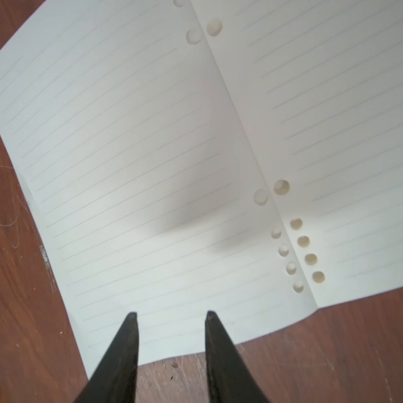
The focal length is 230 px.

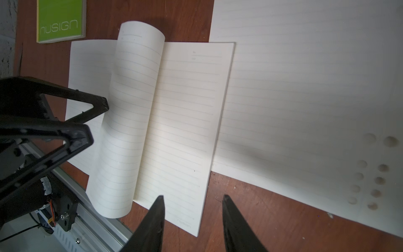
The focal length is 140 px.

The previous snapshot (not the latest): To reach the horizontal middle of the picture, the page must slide right.
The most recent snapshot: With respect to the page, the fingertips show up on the right side of the frame.
